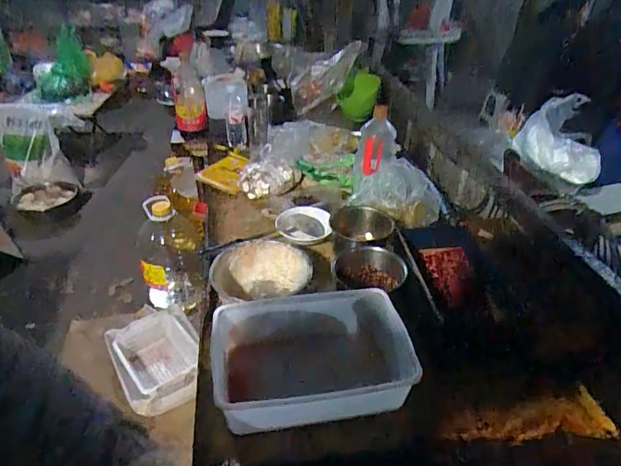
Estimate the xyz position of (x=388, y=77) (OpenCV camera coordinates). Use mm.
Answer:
(403, -800, 2349)

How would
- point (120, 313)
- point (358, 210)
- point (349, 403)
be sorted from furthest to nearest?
1. point (120, 313)
2. point (358, 210)
3. point (349, 403)

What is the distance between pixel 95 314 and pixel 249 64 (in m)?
1.303

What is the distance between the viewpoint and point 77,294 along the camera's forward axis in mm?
2104

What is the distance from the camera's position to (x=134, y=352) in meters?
1.789

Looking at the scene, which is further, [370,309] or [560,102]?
[560,102]

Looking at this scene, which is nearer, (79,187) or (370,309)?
(370,309)

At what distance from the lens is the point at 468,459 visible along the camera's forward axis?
665 mm

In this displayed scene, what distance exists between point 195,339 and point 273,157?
86.5cm

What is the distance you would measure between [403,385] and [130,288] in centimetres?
169.1

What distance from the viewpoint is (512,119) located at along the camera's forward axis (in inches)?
96.57

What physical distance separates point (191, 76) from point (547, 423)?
146.7 centimetres

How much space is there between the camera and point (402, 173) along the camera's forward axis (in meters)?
1.200

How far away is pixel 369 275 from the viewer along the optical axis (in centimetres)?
103.8

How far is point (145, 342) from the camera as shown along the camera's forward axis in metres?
1.811

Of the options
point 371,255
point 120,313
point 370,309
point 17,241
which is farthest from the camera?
point 17,241

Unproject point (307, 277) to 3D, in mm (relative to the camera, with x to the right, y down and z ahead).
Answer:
(-6, 99, 1023)

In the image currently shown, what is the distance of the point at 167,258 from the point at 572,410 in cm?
175.4

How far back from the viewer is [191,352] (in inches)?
71.09

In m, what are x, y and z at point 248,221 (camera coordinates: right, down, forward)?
(-0.169, -0.030, 1.243)

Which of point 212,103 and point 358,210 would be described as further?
point 212,103

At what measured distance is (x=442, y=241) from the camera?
3.538 ft

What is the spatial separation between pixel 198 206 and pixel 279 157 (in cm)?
30.2
